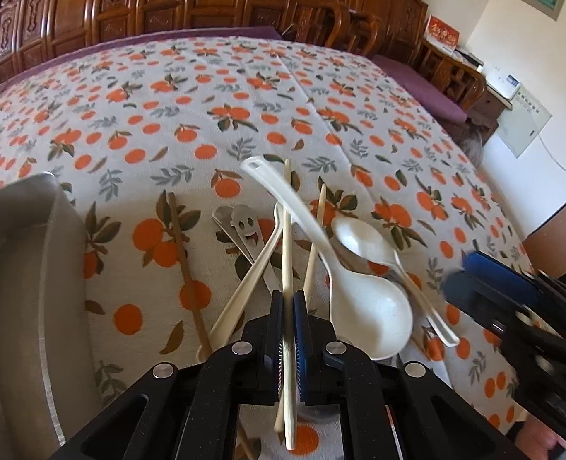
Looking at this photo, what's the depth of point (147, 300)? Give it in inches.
5.7
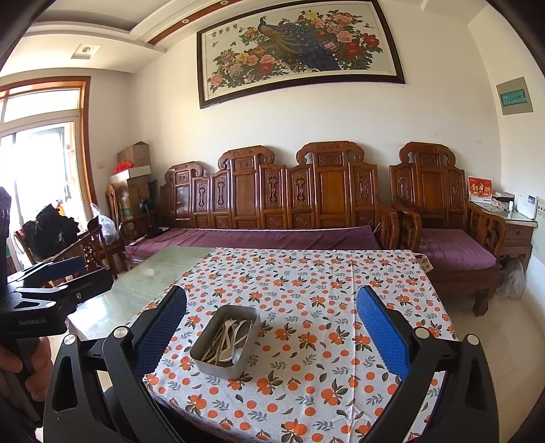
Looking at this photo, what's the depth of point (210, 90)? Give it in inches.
64.3
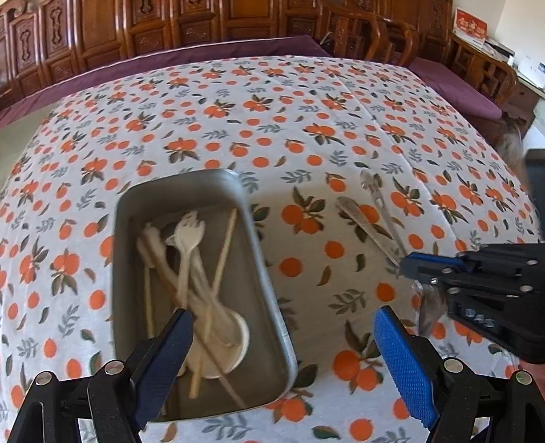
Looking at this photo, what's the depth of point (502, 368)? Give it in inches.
7.2
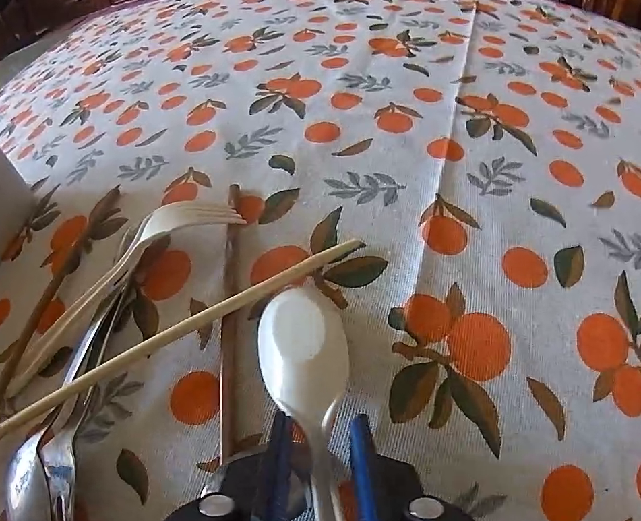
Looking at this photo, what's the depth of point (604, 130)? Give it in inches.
8.7
